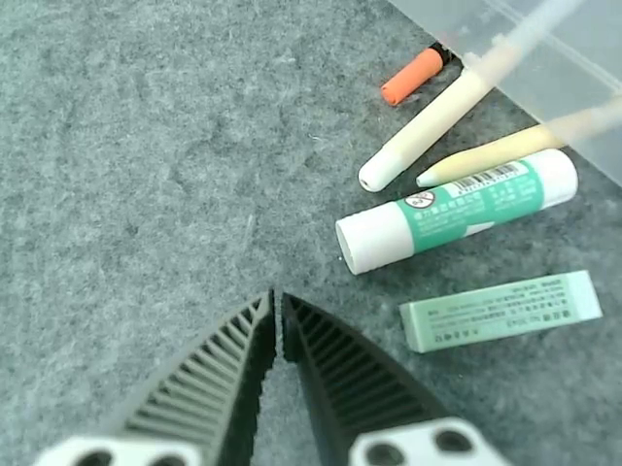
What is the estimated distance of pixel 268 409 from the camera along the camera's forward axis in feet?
0.48

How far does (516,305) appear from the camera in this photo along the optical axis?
0.445 feet

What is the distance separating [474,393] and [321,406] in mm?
78

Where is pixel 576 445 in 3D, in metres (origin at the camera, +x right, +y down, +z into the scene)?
(0.086, 0.068, 0.141)

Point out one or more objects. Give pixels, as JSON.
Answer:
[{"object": "pouch", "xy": [544, 68]}]

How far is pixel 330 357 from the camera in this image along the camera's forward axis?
0.10 meters

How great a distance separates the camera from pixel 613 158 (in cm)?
16.6

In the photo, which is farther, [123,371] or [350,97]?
[350,97]

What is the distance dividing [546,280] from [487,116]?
0.07 metres

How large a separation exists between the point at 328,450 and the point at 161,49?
6.57 inches

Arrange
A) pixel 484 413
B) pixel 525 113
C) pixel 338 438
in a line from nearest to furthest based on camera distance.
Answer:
pixel 338 438 → pixel 484 413 → pixel 525 113

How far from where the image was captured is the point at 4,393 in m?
0.15

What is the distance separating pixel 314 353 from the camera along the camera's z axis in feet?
0.35

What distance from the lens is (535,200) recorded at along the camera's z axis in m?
0.14

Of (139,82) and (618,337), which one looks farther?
(139,82)

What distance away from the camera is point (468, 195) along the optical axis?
143 millimetres

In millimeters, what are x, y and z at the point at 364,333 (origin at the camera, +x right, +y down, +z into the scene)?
(19, 35, 152)

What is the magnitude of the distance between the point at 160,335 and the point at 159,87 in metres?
0.10
